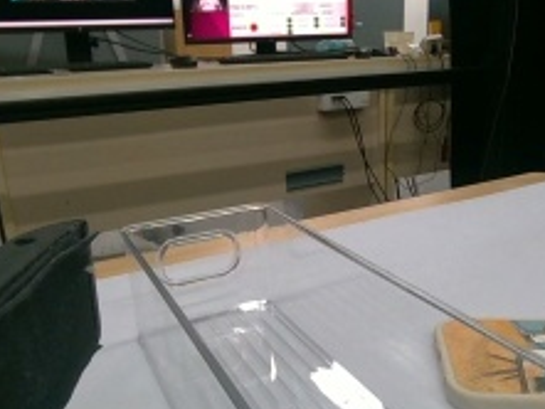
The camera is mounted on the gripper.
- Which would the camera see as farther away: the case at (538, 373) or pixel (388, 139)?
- pixel (388, 139)
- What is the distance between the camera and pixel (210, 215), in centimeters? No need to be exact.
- 34 cm
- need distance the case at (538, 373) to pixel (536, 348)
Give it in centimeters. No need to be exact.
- 13 cm
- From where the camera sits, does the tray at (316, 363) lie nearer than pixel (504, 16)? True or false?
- true
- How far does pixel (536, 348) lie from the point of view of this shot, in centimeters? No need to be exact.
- 29 cm
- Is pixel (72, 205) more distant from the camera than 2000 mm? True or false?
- false
